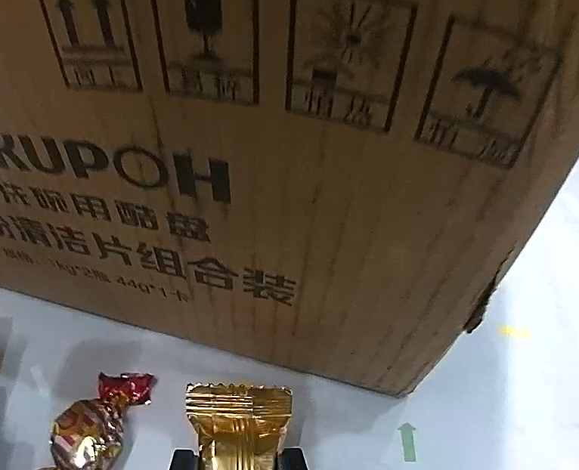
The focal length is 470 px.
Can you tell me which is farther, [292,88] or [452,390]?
[452,390]

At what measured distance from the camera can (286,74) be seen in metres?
0.071

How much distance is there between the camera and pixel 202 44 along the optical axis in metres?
0.069

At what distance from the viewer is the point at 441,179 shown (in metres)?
0.078

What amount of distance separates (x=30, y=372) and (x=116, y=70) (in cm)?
12.8

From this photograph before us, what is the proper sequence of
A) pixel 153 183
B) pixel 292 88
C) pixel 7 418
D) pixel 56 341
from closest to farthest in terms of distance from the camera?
pixel 292 88, pixel 153 183, pixel 7 418, pixel 56 341

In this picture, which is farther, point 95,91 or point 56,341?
point 56,341

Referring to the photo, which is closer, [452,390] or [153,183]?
[153,183]

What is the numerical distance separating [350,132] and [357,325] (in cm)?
6.2

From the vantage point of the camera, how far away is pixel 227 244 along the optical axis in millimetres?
108

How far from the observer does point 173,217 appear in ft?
0.346

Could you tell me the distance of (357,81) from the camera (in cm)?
6.9

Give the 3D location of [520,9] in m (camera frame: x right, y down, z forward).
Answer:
(0.031, -0.032, 0.052)

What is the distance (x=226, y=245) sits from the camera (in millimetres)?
109

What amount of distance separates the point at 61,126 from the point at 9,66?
18 millimetres

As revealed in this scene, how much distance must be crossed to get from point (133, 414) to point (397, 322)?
0.308ft

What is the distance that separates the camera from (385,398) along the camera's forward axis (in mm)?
154

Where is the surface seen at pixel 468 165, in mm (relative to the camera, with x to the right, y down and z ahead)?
(30, -13, 74)

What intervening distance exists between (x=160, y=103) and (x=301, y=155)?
1.06 inches

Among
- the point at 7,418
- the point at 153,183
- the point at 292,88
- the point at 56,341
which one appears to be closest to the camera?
the point at 292,88

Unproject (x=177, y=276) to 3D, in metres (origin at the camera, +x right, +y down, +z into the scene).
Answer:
(-0.031, 0.011, 0.126)

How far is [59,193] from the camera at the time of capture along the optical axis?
108mm
